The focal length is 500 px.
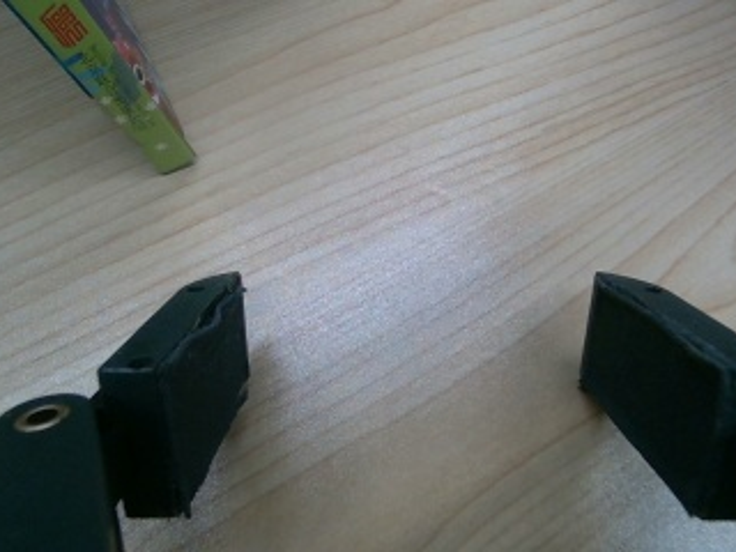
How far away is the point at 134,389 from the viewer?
62mm

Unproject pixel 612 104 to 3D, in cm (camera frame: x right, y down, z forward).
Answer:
(7.1, -4.9, 14.4)

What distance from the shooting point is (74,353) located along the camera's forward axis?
107 mm

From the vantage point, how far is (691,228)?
12.2cm

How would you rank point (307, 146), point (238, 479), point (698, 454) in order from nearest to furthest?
point (698, 454) → point (238, 479) → point (307, 146)

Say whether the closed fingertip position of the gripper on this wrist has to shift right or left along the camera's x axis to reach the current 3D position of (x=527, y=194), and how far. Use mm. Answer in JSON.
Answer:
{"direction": "right", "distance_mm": 31}

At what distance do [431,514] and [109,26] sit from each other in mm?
119

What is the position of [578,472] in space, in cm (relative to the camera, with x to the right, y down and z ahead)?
(4.0, 3.7, 9.4)

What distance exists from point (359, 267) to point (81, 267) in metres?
0.066

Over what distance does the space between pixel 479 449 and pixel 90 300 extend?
9.1cm

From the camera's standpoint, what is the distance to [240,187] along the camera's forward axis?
0.424ft

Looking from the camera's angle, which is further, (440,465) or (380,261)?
(380,261)

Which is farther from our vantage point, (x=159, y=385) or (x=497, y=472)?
(x=497, y=472)

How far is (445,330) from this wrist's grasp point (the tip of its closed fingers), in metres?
0.009

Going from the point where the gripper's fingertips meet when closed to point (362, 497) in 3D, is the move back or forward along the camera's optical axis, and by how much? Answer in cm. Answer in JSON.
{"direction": "back", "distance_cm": 2.1}

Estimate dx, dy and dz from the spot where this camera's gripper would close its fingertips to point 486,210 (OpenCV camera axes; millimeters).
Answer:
(20, -24, 12)

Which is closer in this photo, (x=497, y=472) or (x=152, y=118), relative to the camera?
(x=497, y=472)

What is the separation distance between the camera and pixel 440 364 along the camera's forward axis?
105 millimetres

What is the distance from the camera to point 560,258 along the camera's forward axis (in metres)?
0.118

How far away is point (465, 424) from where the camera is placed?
9.9 cm

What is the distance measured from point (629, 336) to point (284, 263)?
7.4 cm

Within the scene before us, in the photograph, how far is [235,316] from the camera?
8.5 cm

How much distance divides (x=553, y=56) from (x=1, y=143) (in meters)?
0.163

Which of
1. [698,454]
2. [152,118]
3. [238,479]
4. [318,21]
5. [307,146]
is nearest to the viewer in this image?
[698,454]

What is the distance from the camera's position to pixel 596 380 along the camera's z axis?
0.089m

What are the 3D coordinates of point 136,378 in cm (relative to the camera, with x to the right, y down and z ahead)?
(-2.9, 1.3, 6.2)

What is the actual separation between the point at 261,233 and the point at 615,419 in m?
0.085
